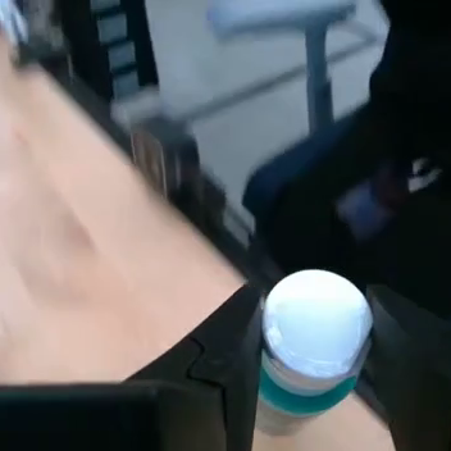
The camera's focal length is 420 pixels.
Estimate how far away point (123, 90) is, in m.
0.685
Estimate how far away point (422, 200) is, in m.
0.551
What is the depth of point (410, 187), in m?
0.565
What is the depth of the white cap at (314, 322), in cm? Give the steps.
Physical span: about 2.6 cm
Opposite edges: (266, 298), (361, 346)
Span in pixels = sqrt((361 - 266)^2 + (346 - 298)^2) = 106 px
Depth = focal length * physical span / span in pixels = 420 * 2.6 / 106 = 10.3 cm
